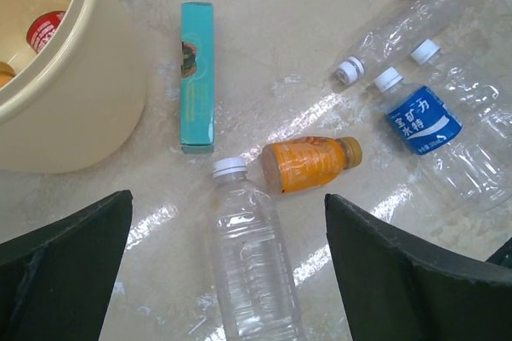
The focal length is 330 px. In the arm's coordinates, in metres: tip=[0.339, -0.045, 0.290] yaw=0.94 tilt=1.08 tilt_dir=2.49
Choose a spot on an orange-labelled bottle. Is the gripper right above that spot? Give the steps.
Orange-labelled bottle: pixel (303, 163)
Going straight down, the gripper lands at: (229, 214)
Error right in the picture: about 0.083 m
Error up in the picture: about 0.057 m
Picture right, in the arm's axes = (cos(yaw), sin(yaw)) = (cos(0.94), sin(0.94)) = (0.590, 0.808)
Picture up, in the arm's axes = (-sin(yaw), cos(yaw)) = (-0.808, 0.590)
Move = error right * picture right + error up * picture up = 0.083 * (0.590, 0.808) + 0.057 * (-0.808, 0.590) = (0.003, 0.101) m
New position = tip + move = (0.339, -0.045) + (0.003, 0.101) = (0.342, 0.056) m
Length of the move = sqrt(0.003^2 + 0.101^2) = 0.101 m
Lined up (within 0.02 m)? 0.101 >= 0.02, so no
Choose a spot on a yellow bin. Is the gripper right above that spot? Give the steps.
Yellow bin: pixel (71, 106)
Going straight down, the gripper lands at: (229, 214)
Error right in the picture: about -0.118 m
Error up in the picture: about 0.076 m
Picture right, in the arm's axes = (cos(yaw), sin(yaw)) = (cos(0.94), sin(0.94)) = (0.590, 0.808)
Picture up, in the arm's axes = (-sin(yaw), cos(yaw)) = (-0.808, 0.590)
Move = error right * picture right + error up * picture up = -0.118 * (0.590, 0.808) + 0.076 * (-0.808, 0.590) = (-0.131, -0.051) m
New position = tip + move = (0.339, -0.045) + (-0.131, -0.051) = (0.208, -0.096) m
Length of the move = sqrt((-0.131)^2 + (-0.051)^2) = 0.141 m
Lined up (within 0.02 m)? 0.141 >= 0.02, so no
